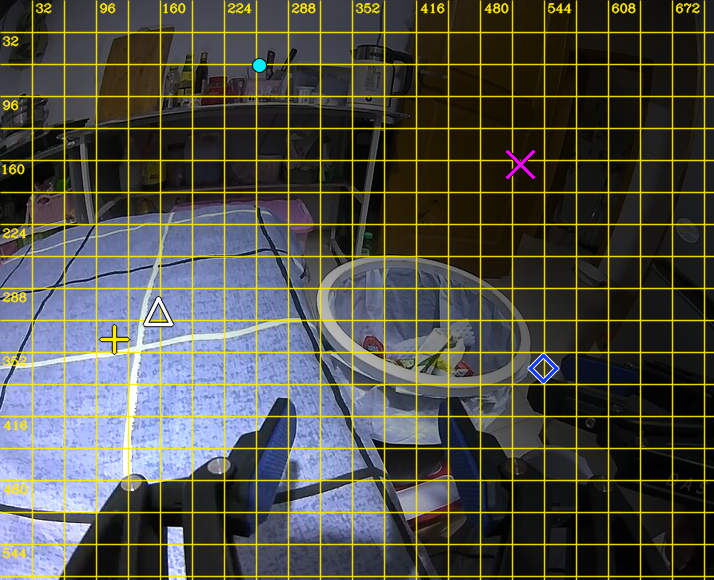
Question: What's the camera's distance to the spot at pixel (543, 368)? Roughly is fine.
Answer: 1.05 metres.

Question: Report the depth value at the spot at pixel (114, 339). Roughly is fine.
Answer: 0.23 metres.

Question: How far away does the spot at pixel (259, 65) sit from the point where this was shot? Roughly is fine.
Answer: 1.05 metres.

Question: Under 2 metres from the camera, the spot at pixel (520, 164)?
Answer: Yes.

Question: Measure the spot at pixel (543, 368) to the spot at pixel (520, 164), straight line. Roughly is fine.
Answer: 0.95 metres.

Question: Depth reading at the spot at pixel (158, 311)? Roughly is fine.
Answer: 0.27 metres.

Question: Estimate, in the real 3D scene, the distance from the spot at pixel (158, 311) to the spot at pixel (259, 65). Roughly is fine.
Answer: 1.28 metres.

